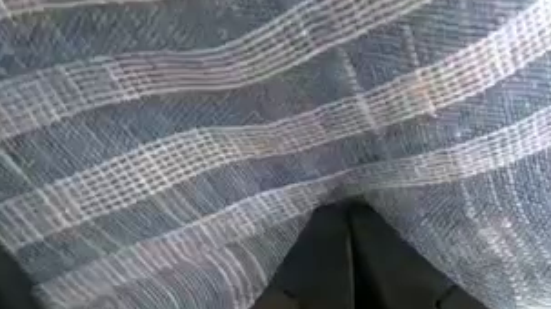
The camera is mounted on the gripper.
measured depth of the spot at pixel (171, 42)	9.3 cm
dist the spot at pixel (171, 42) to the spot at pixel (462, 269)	6.9 cm
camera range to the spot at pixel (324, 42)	9.0 cm
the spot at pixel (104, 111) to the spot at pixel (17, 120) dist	1.4 cm
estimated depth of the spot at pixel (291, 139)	10.2 cm
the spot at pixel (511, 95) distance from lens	9.4 cm
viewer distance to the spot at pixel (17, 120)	9.8 cm
